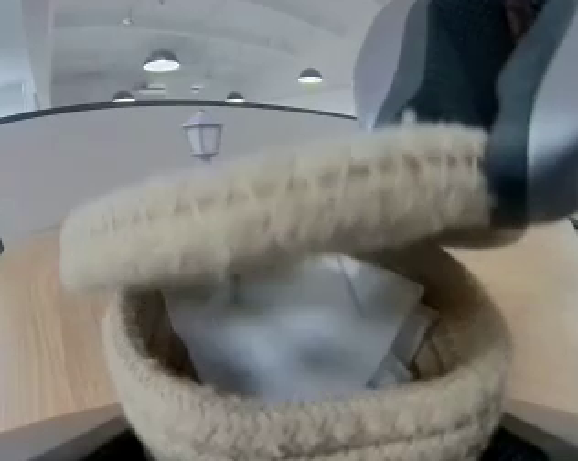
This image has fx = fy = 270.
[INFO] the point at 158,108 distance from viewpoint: 0.638 metres
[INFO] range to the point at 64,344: 0.162 metres
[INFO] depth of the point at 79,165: 0.542 metres
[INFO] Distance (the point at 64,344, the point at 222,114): 0.721 metres
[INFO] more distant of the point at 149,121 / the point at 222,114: The point at 222,114
